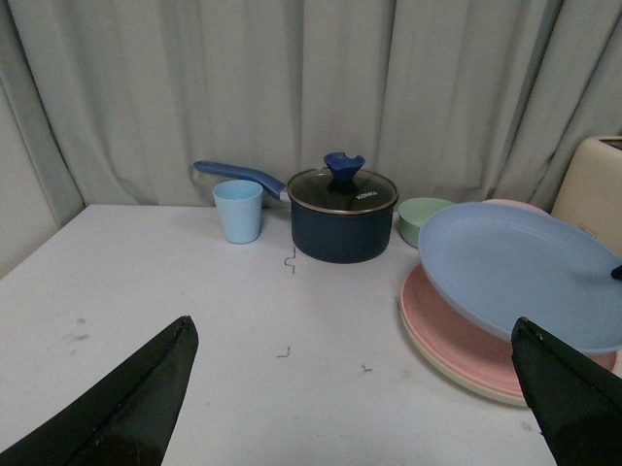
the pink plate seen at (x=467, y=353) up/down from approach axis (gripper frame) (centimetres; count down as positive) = 25.1
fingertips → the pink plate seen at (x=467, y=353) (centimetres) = 37.5
